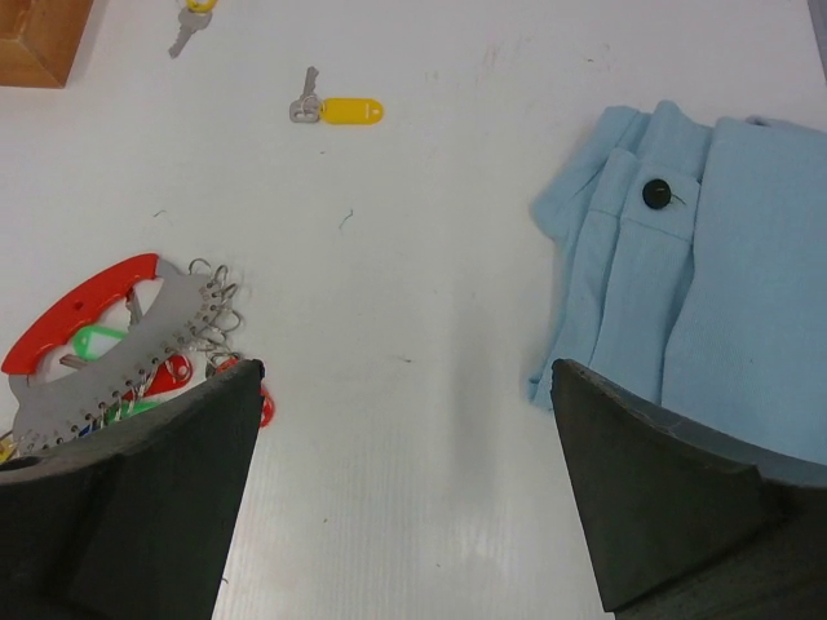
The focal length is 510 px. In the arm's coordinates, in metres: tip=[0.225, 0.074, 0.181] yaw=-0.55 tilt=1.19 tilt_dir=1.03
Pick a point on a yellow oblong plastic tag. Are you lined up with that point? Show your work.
Yellow oblong plastic tag: at (337, 110)
Where the gripper would land if lowered straight down: (415, 422)
Gap right in the image ≈ -0.058 m
Gap up in the image ≈ 0.230 m
Image right, in the arm's axes = (cos(yaw), sin(yaw)) = (cos(-0.55), sin(-0.55)) = (0.853, -0.523)
Image up, in the arm's axes = (-sin(yaw), cos(yaw)) = (0.523, 0.853)
Move = gap right × image right + gap up × image up = -0.058 × (0.853, -0.523) + 0.230 × (0.523, 0.853) = (0.071, 0.227) m
Goal = tip + move = (0.225, 0.074) + (0.071, 0.227) = (0.296, 0.301) m
Distance to move = √(0.071² + 0.227²) = 0.238 m
Lined up (within 0.02 m)? 0.238 ≥ 0.02, so no
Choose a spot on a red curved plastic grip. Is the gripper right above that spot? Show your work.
Red curved plastic grip: at (84, 304)
Where the gripper would land if lowered straight down: (415, 422)
Gap right in the image ≈ -0.220 m
Gap up in the image ≈ 0.076 m
Image right, in the arm's axes = (cos(yaw), sin(yaw)) = (cos(-0.55), sin(-0.55)) = (0.853, -0.523)
Image up, in the arm's axes = (-sin(yaw), cos(yaw)) = (0.523, 0.853)
Move = gap right × image right + gap up × image up = -0.220 × (0.853, -0.523) + 0.076 × (0.523, 0.853) = (-0.148, 0.180) m
Goal = tip + move = (0.225, 0.074) + (-0.148, 0.180) = (0.077, 0.254) m
Distance to move = √((-0.148)² + 0.180²) = 0.233 m
Lined up (within 0.02 m)? 0.233 ≥ 0.02, so no
